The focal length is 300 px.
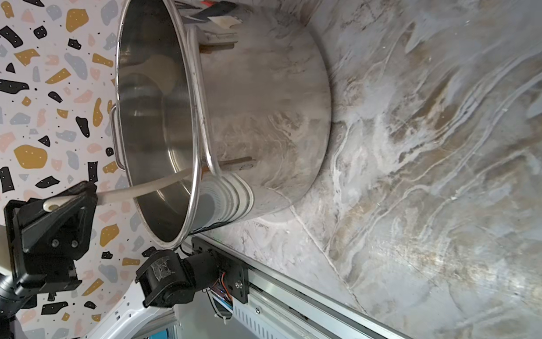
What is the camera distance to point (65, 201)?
255 mm

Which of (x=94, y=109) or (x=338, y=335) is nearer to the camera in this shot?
(x=338, y=335)

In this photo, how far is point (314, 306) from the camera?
38.6cm

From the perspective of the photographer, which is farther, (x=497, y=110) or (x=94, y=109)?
(x=94, y=109)

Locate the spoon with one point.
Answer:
[145, 189]

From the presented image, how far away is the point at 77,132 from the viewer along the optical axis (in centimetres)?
65.5

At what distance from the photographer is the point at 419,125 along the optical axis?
27.5cm

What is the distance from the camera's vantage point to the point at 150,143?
1.398 ft

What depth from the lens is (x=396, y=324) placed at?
30.7 centimetres

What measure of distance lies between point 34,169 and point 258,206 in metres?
0.610

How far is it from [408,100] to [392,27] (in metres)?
0.059

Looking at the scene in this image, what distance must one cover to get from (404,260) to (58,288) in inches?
13.57

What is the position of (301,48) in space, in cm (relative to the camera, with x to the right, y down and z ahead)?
(2.7, -11.2, 31.4)

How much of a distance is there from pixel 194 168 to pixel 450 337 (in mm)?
251

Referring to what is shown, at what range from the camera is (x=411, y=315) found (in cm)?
29.5

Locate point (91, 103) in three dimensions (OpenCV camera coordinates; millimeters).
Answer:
(-448, -155, 673)

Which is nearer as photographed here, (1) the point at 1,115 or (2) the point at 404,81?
(2) the point at 404,81

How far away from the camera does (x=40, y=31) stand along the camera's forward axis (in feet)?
1.968
